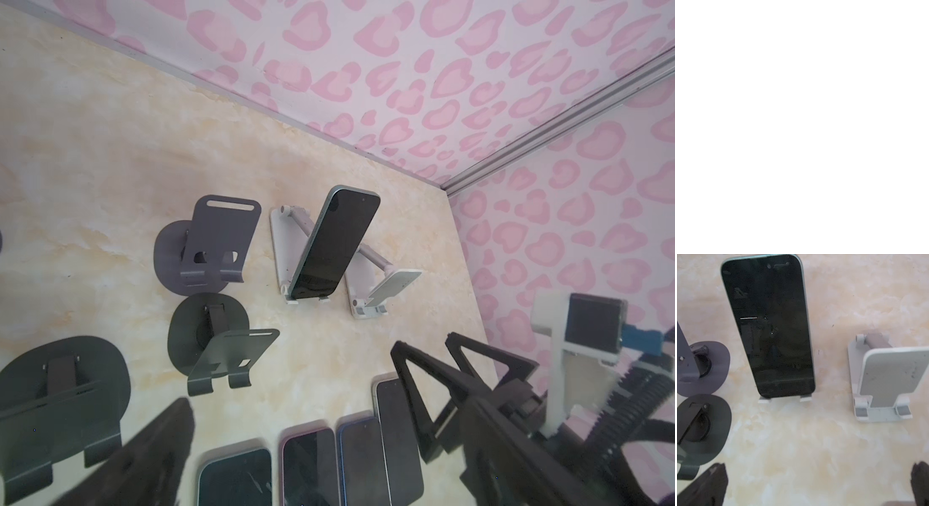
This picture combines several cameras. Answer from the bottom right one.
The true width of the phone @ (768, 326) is 7.1 centimetres.
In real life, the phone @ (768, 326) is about 14.5 centimetres long.
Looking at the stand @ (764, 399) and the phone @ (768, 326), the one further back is the stand.
